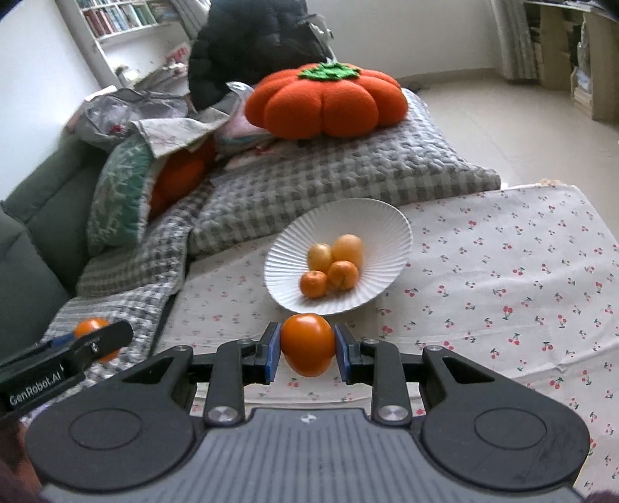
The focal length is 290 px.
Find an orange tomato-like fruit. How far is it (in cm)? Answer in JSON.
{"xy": [308, 348], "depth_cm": 12.7}
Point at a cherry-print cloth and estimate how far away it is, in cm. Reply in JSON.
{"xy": [503, 278], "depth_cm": 30.6}
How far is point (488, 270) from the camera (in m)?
0.325
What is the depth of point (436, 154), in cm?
43.6
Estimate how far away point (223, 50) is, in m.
0.977
